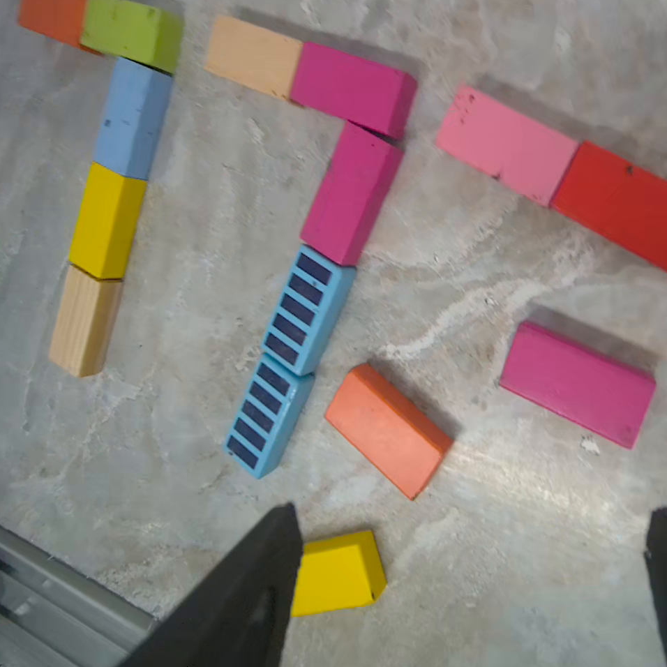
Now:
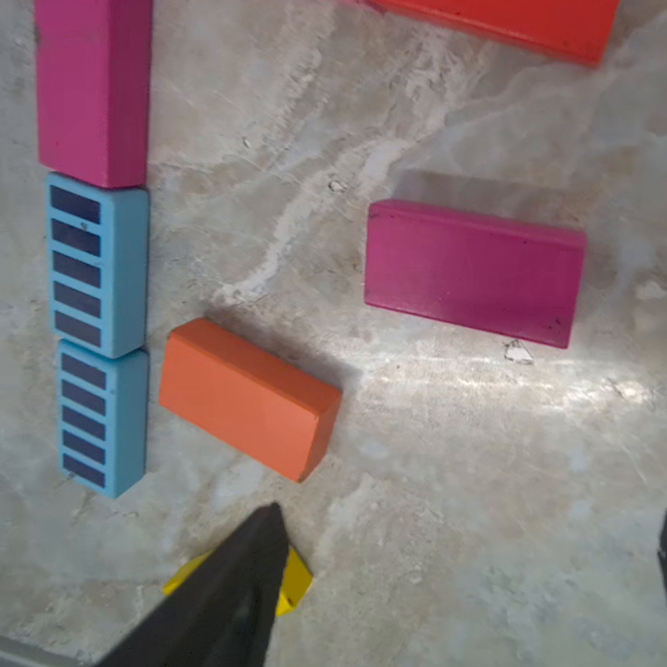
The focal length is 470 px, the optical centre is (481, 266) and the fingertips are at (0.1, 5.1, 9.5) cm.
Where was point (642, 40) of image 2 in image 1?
out of view
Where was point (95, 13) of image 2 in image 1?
[373, 166]
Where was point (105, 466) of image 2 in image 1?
[261, 452]
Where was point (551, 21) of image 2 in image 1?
[659, 252]
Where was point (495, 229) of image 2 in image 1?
[598, 360]
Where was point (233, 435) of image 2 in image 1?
[372, 453]
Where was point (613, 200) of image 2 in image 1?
out of view
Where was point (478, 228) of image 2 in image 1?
[588, 356]
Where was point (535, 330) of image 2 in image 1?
[612, 432]
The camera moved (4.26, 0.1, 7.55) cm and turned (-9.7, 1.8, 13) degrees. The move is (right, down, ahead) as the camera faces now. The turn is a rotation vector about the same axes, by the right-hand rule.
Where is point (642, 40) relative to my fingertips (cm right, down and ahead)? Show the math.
Same point in image 1: out of view, so can't triangulate
Estimated depth: about 12.1 cm
Right of the camera: about 4.2 cm
Down from the camera: about -5.5 cm
From the fingertips = (right, down, depth) - fingertips = (4.2, -5.5, 12.1) - (0.1, 5.1, 9.5) = (4.1, -10.6, 2.6) cm
Between the fingers? no
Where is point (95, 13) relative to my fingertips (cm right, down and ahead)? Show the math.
Same point in image 1: (373, 166)
Lens distortion: small
Corrected for the turn = (373, 166) rotated by (9.7, -1.8, -13) degrees = (322, 109)
Disparity in x = 322 - 95 = 227 px
Pixels from centre = 322 - 481 = -159 px
Depth = (focal length * move right - pixels from centre * move ahead) / disparity = (470 * 4.26 - (-159) * 7.55) / 227 = (2002.2 - (-1200.45)) / 227 = 3202.65 / 227 = 14.1 cm
Right of the camera: about -11.6 cm
Down from the camera: about -7.1 cm
From the fingertips = (right, down, depth) - fingertips = (-11.6, -7.1, 14.1) - (0.1, 5.1, 9.5) = (-11.7, -12.2, 4.6) cm
Between the fingers? no
